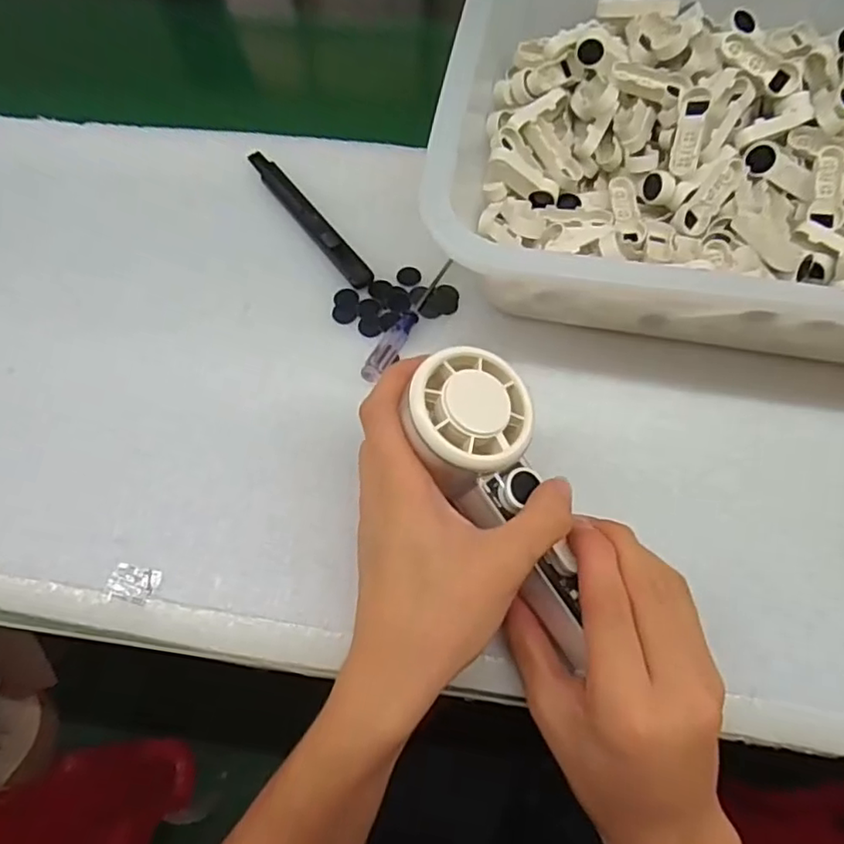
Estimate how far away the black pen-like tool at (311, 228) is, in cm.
40.1
